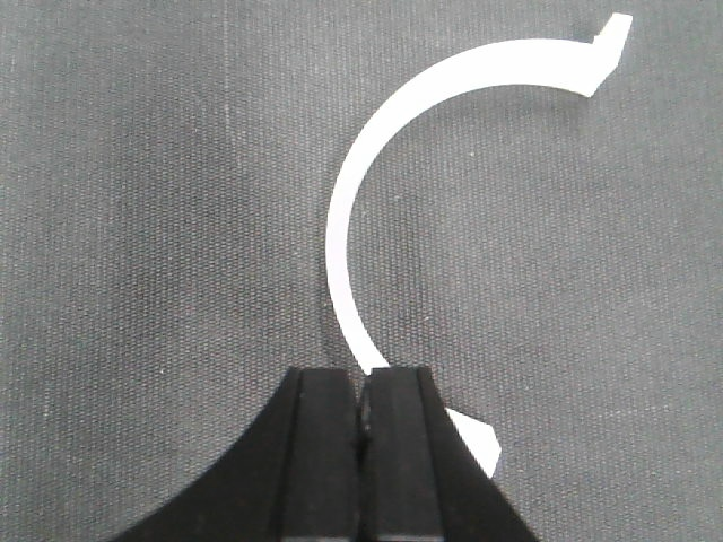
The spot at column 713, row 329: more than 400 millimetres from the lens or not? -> no
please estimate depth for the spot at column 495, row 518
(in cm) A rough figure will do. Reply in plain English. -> The spot at column 495, row 518 has a depth from the camera of 7 centimetres.
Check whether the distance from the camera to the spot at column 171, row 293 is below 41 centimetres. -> yes
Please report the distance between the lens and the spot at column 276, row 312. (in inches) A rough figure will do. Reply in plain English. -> The distance from the camera to the spot at column 276, row 312 is 9 inches.
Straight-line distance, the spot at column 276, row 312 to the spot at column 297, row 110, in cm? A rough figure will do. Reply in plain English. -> The vector from the spot at column 276, row 312 to the spot at column 297, row 110 has a length of 9 centimetres.
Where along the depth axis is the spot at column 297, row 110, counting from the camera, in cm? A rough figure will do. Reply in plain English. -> From where the picture was taken, the spot at column 297, row 110 is about 24 centimetres away.
